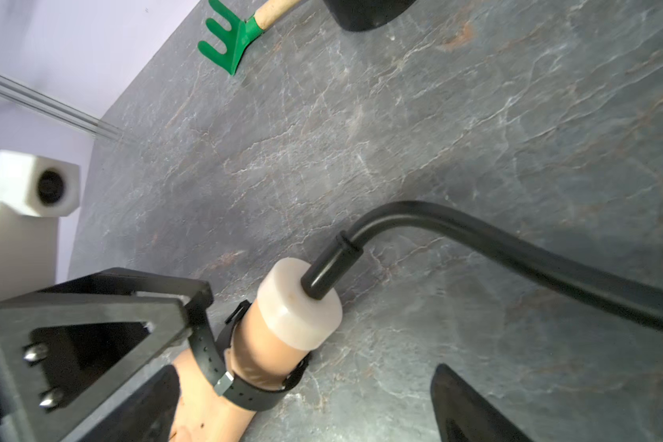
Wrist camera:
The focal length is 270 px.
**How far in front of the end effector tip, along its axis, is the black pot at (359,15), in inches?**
7 inches.

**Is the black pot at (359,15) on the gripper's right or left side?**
Right.

